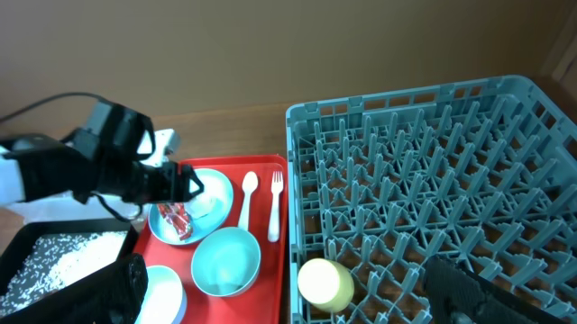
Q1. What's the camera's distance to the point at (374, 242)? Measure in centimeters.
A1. 48.3

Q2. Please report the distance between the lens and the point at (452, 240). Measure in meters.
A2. 0.486

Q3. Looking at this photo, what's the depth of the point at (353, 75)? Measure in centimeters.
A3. 74.5

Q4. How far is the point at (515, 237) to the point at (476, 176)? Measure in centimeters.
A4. 11.1

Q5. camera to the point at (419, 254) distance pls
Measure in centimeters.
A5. 47.7

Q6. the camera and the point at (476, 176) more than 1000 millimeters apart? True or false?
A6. false

